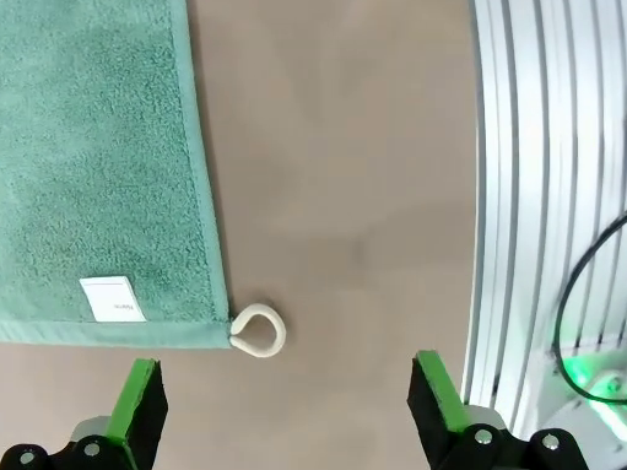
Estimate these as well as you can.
**Question:** Estimate how far from the lens the small white label located at (113, 297) is. Give it in metres. Leave out the unit.
**Answer:** 0.233

**Question:** Give the depth of the point at (453, 425) relative to the camera. Give it in metres. Leave out the unit.
**Answer:** 0.100

**Question:** In three-dimensional space, how far apart are the point at (124, 293) and the small white label located at (113, 297) in metres? Leave out the unit.
**Answer:** 0.008

**Question:** Compute the depth of the point at (384, 139) in camera coordinates. Give it in metres. Leave out the unit.
**Answer:** 0.203

**Question:** Which has the lower depth value, the point at (615, 417) or the point at (43, 298)?
**Answer:** point at (43, 298)

